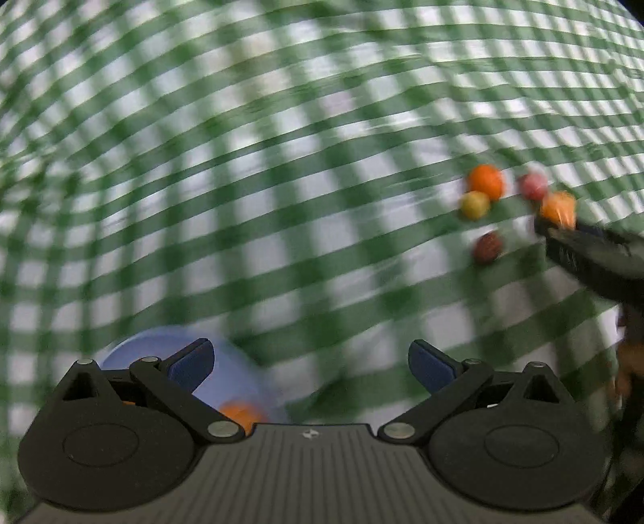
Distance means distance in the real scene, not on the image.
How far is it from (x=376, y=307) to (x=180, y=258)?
0.604 ft

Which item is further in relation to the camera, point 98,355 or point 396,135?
point 396,135

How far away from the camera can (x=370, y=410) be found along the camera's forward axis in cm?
18.2

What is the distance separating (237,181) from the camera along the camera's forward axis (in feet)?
0.978

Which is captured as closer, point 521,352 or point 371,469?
point 371,469

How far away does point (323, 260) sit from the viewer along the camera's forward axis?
0.241m

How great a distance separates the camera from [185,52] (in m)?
0.274

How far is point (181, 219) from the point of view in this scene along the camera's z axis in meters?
0.288

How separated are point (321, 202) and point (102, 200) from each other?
0.302 m

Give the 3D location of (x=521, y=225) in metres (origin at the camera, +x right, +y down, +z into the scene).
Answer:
(0.190, -0.040, 0.223)

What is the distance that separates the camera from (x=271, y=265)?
248mm

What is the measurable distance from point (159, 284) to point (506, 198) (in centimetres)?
34.3

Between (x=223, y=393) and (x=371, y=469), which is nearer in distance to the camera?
(x=371, y=469)

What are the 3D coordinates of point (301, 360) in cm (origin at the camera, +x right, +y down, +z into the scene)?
(-0.8, 6.5, 20.6)

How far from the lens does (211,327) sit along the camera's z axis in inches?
9.11

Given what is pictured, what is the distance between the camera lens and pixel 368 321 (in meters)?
0.211

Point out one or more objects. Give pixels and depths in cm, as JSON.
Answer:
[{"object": "blue plate", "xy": [161, 343], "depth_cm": 20.7}, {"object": "dark red fruit", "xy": [487, 247], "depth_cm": 20.9}]

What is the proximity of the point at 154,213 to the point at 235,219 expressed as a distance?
0.353 ft
